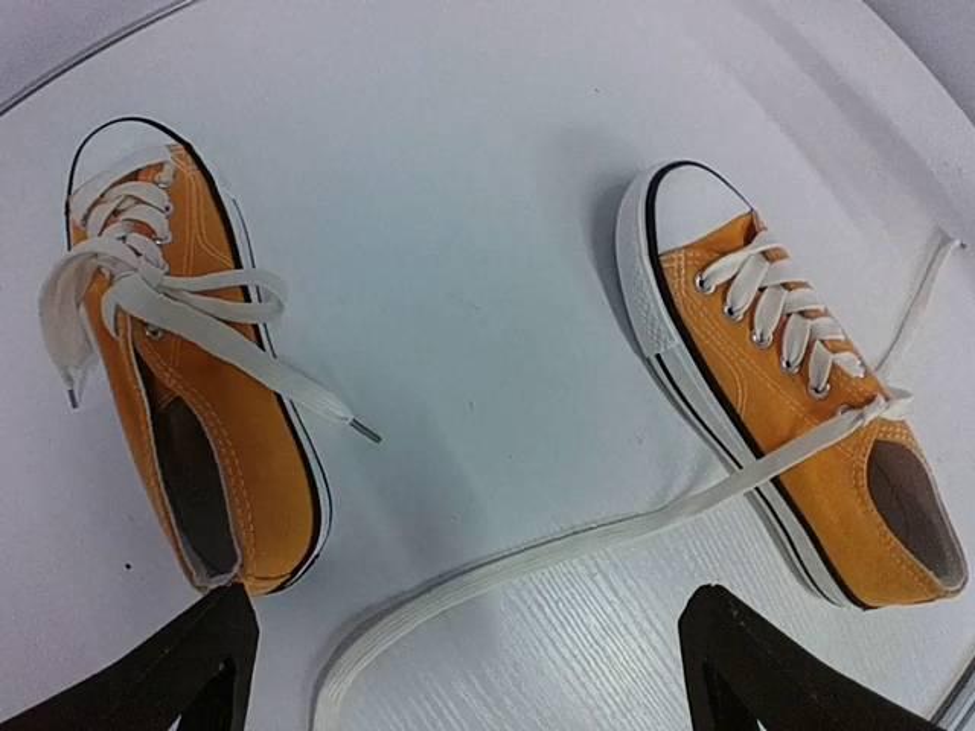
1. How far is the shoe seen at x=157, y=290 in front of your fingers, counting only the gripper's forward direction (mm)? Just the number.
91
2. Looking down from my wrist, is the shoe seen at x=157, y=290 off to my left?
Yes
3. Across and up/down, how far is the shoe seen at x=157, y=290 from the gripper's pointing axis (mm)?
left 112, up 40
